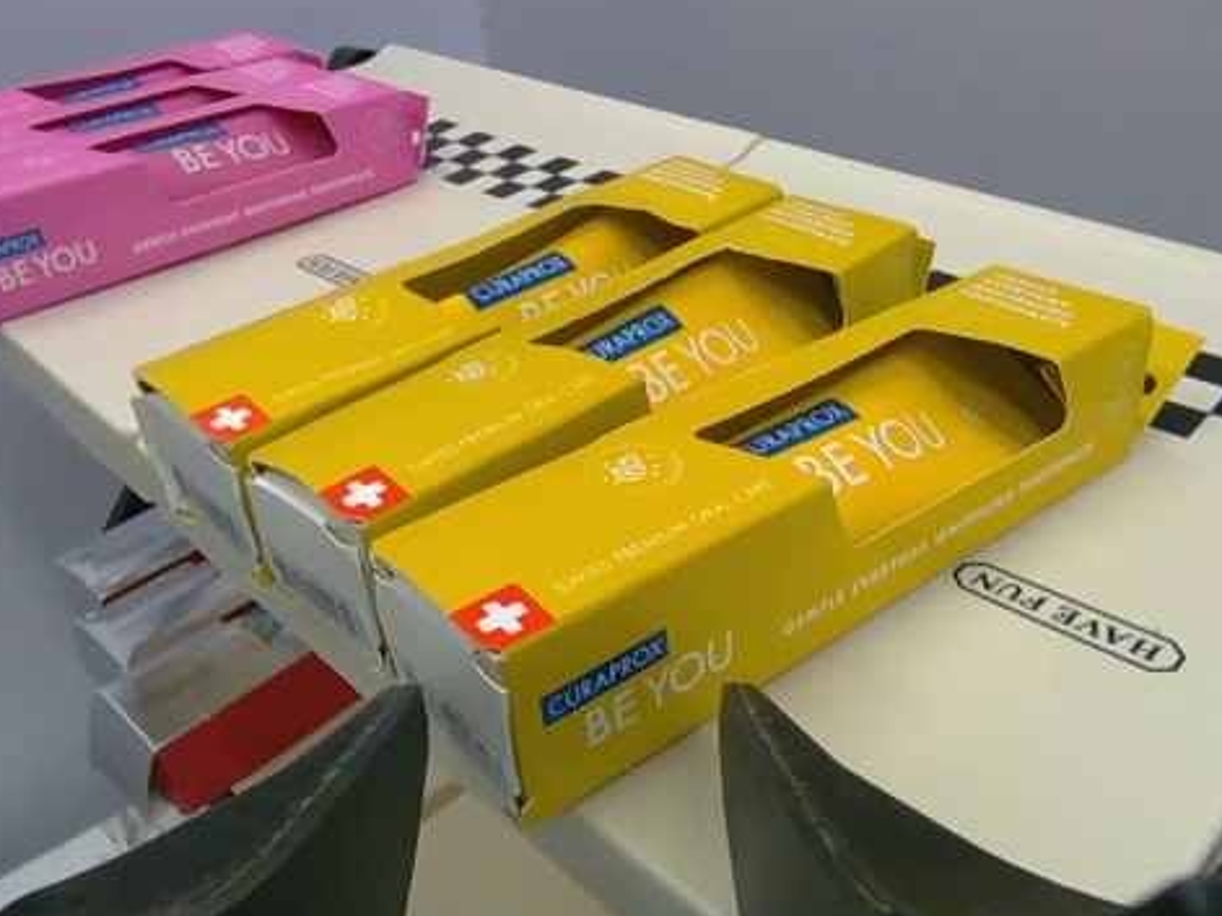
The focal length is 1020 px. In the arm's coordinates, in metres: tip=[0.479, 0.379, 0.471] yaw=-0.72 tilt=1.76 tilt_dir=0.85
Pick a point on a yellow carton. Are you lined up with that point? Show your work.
Yellow carton: pixel (572, 613)
Where the gripper would land, going straight down: (569, 708)
Error right in the picture ≈ 0.002 m
Error up in the picture ≈ -0.001 m
Picture right, in the arm's axes = (cos(yaw), sin(yaw)) = (cos(-0.72), sin(-0.72)) = (0.752, -0.659)
Picture up, in the arm's axes = (-sin(yaw), cos(yaw)) = (0.659, 0.752)
Move = error right · picture right + error up · picture up = 0.002 · (0.752, -0.659) + (-0.001) · (0.659, 0.752) = (0.001, -0.002) m
Target = tip + move = (0.479, 0.379) + (0.001, -0.002) = (0.480, 0.377) m
Distance to move = √(0.001² + (-0.002)²) = 0.002 m
Lined up (within 0.02 m)? 0.002 < 0.02, so yes
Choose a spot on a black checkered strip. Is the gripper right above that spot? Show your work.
Black checkered strip: pixel (1218, 393)
Where the gripper would land, going straight down: (569, 708)
Error right in the picture ≈ 0.145 m
Error up in the picture ≈ 0.100 m
Picture right, in the arm's axes = (cos(yaw), sin(yaw)) = (cos(-0.72), sin(-0.72)) = (0.752, -0.659)
Picture up, in the arm's axes = (-sin(yaw), cos(yaw)) = (0.659, 0.752)
Move = error right · picture right + error up · picture up = 0.145 · (0.752, -0.659) + 0.100 · (0.659, 0.752) = (0.175, -0.020) m
Target = tip + move = (0.479, 0.379) + (0.175, -0.020) = (0.654, 0.359) m
Distance to move = √(0.175² + (-0.020)²) = 0.176 m
Lined up (within 0.02 m)? 0.176 ≥ 0.02, so no
